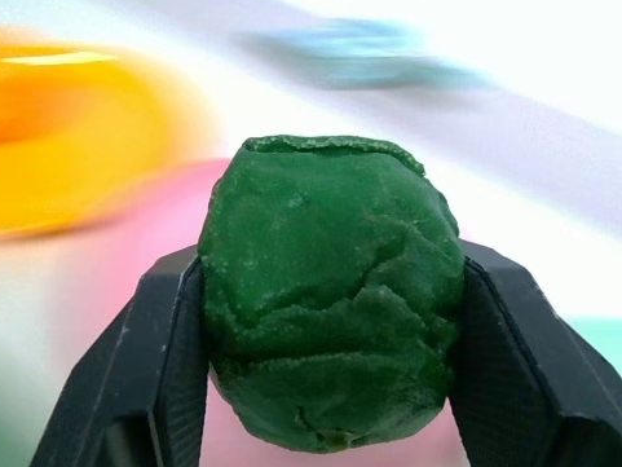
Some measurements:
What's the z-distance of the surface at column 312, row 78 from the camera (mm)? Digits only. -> 464
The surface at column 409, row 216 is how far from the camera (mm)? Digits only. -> 78
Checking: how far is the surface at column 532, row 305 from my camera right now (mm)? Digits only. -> 71
